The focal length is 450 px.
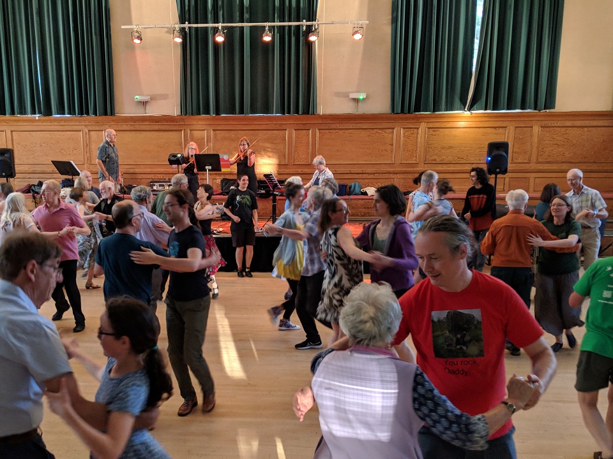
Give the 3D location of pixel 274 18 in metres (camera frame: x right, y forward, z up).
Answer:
(-0.70, 9.72, 4.58)

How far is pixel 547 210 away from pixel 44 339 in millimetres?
4211

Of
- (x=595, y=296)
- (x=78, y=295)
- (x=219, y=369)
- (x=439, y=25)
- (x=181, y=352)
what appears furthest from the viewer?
(x=439, y=25)

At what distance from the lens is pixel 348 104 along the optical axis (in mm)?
10109

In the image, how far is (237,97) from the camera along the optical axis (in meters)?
9.88

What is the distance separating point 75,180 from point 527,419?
16.6 ft

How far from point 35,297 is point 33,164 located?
10.3 meters

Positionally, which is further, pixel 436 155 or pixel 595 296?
pixel 436 155

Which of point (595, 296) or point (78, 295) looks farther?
point (78, 295)

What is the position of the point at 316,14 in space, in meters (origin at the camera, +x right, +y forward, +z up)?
(0.19, 9.74, 4.63)

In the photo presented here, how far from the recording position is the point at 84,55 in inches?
382

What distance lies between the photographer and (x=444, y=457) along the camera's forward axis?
1.53 meters

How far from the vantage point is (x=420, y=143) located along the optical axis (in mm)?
10014

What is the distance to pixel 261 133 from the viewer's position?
9.93 meters

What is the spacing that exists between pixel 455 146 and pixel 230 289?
6.57 m

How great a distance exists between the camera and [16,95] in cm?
969

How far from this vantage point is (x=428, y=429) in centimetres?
156

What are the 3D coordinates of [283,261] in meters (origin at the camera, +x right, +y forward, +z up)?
(-0.22, 4.03, -0.29)

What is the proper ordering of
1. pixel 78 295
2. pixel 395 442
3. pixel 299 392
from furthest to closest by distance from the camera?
pixel 78 295 > pixel 299 392 > pixel 395 442

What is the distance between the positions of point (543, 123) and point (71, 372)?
35.0ft

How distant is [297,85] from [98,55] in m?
4.49

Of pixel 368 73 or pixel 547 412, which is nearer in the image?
pixel 547 412

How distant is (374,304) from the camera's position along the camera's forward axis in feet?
4.38
